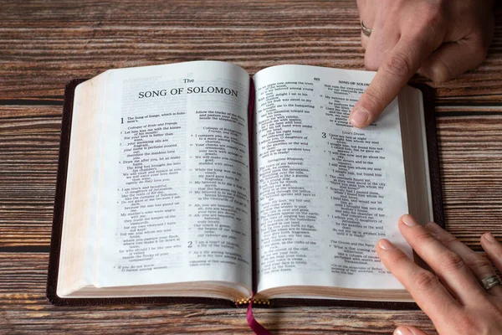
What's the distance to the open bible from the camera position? 614 millimetres.
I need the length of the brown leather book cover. 317 millimetres.
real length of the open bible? 292 millimetres.
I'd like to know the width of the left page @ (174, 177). 112 millimetres.
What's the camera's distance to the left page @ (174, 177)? 616 millimetres.
